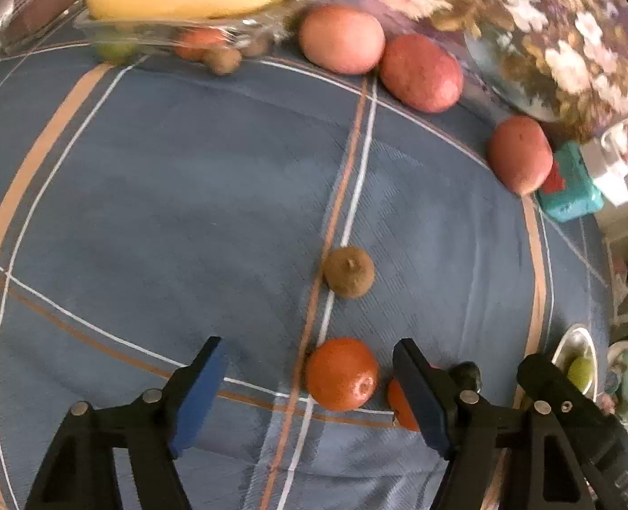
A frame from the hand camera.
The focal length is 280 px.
- Compute the depth of point (440, 66) in camera coordinates. Use millimetres. A rough figure will do. Write numbers in words.
- One hundred sixty-eight millimetres
- Compute the depth of point (368, 191) in camera coordinates. Use millimetres. A rough figure will do. Write numbers in words.
- One hundred sixty-seven millimetres
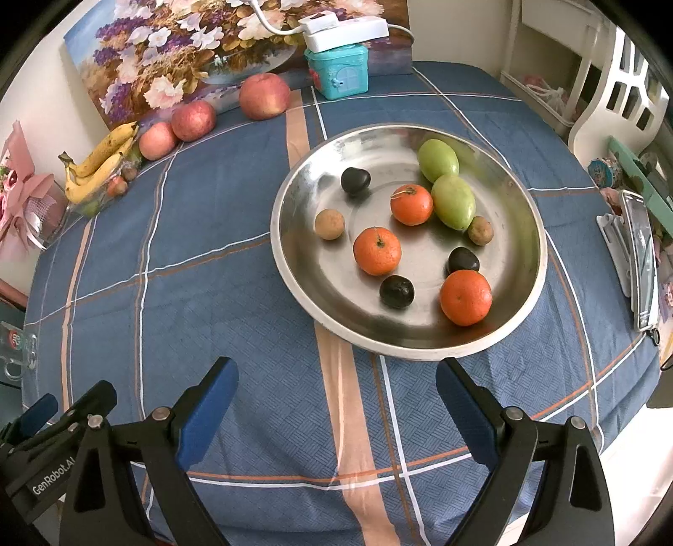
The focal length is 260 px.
- Compute the depth of point (257, 141) in camera coordinates. Use millimetres. A rough figure will do. Write numbers in words.
- Two hundred eighty-three millimetres
- Compute the depth of point (300, 264) in camera coordinates. Use millimetres. A rough figure will do. Write numbers in words.
- One hundred ninety-five millimetres
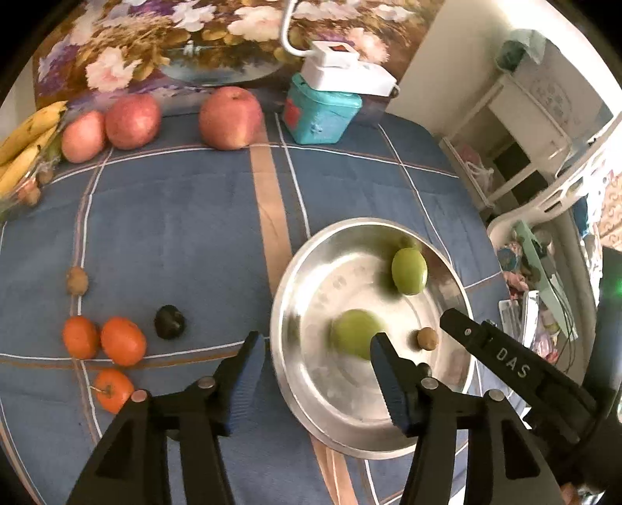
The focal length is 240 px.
- Compute the depth of point (283, 477) in camera coordinates. Use millimetres. A rough figure will do. Write numbers in words.
- One hundred forty-eight millimetres
- Compute the depth of point (308, 449) in camera coordinates. Use millimetres. A rough figure will do. Write numbers in words.
- One hundred sixty-five millimetres
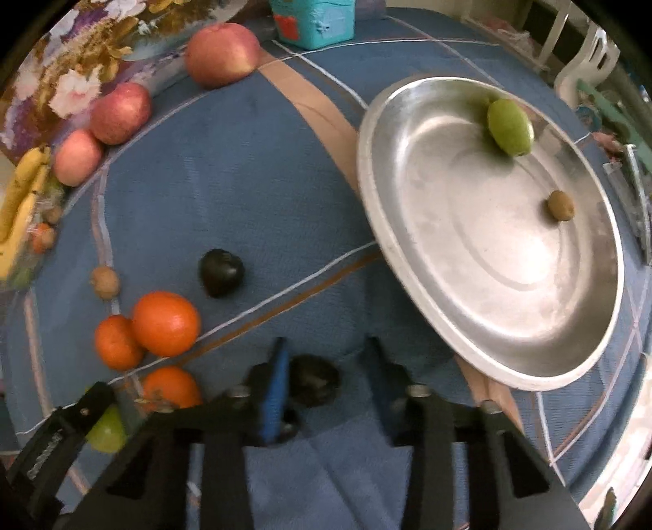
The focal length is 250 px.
- Compute the depth of point (148, 171) in camera coordinates. Use millimetres. A rough figure will do. Write numbers in words.
- One hundred fifty-nine millimetres
- Compute the depth of point (184, 115) in camera coordinates. Use millimetres. A rough figure will do. Write numbers in words.
- One hundred seventy-two millimetres
